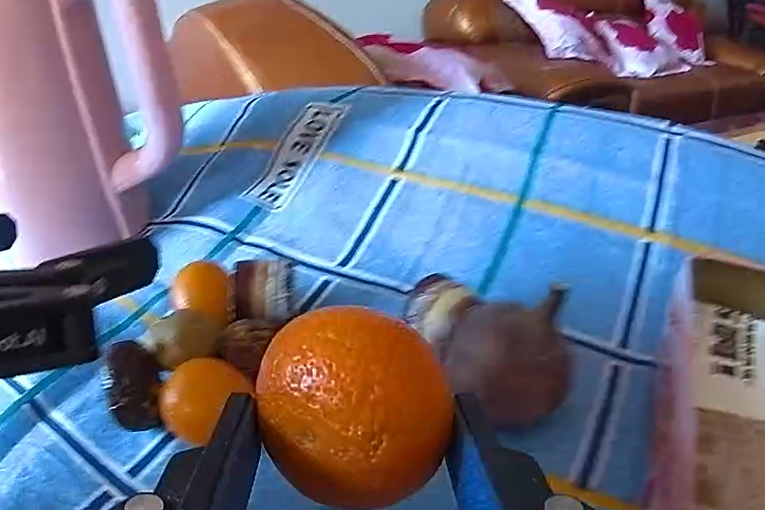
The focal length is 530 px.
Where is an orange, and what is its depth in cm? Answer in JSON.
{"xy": [356, 406], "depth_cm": 10.1}
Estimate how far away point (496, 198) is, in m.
0.297
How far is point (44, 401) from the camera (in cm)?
22.2
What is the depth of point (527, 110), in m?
0.320
